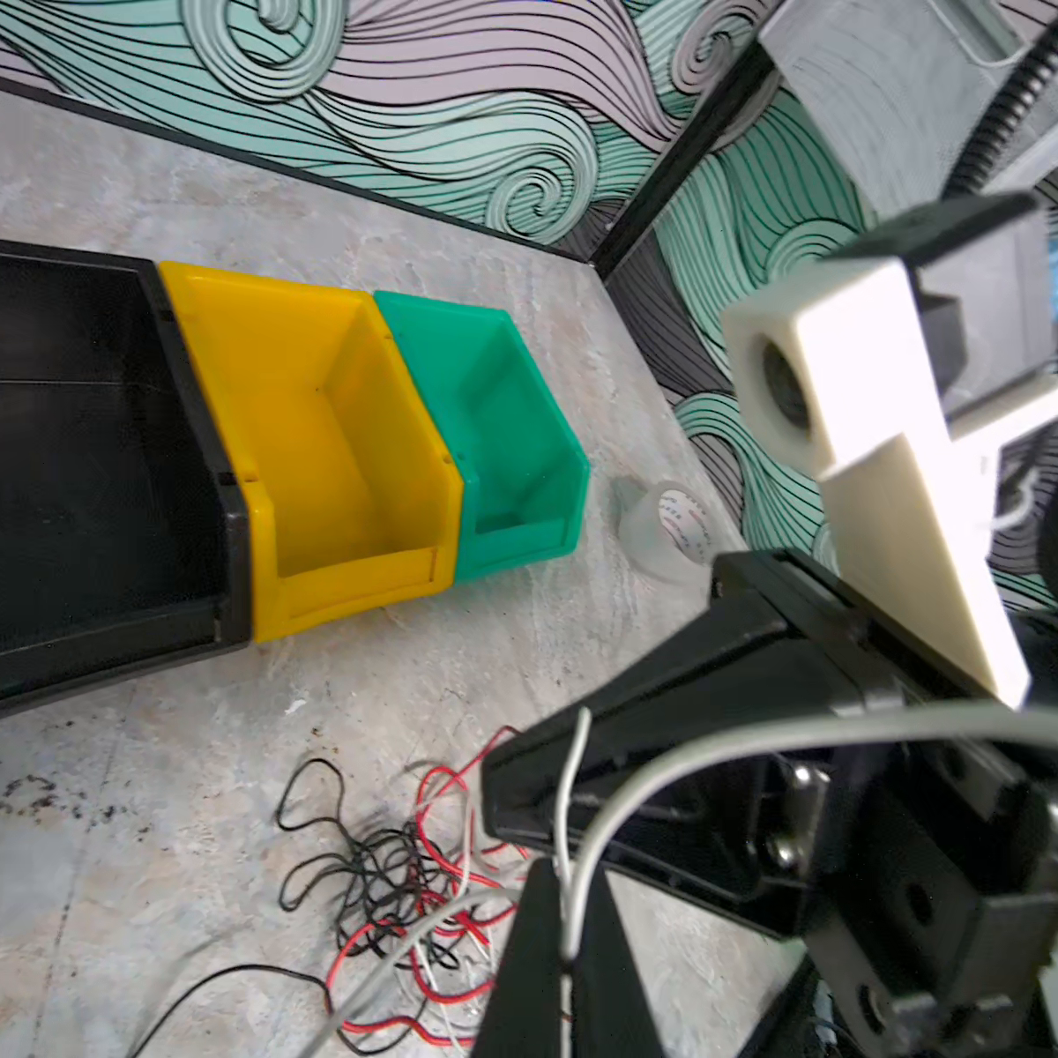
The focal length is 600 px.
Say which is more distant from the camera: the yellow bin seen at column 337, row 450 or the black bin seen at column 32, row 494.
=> The yellow bin, by depth.
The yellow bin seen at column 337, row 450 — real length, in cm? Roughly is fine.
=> About 18 cm.
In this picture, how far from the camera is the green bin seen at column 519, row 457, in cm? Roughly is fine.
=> Looks like 48 cm.
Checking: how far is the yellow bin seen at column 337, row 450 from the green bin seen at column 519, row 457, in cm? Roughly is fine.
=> The distance is about 14 cm.
